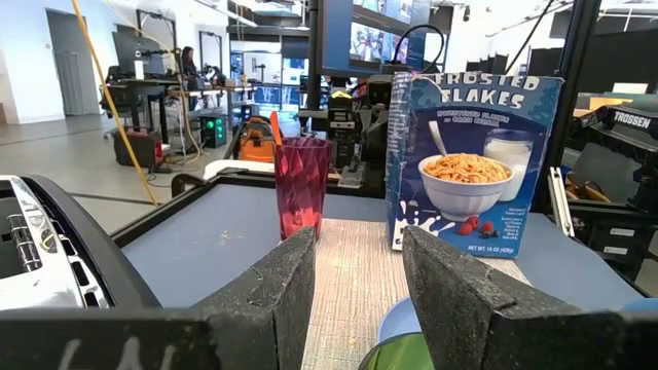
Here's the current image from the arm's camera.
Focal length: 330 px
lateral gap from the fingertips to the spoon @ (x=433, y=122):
Right 5.1 in.
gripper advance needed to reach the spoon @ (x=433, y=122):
14.6 in.
